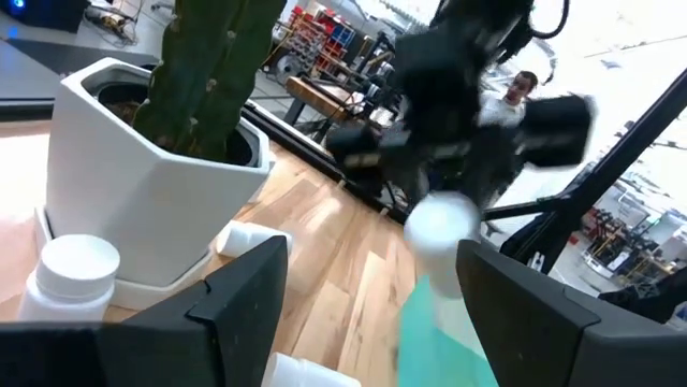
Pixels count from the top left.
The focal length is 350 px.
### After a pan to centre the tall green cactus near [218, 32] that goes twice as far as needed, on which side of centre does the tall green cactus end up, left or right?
right

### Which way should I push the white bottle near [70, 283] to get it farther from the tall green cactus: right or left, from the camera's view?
left

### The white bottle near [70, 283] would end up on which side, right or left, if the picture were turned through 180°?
right

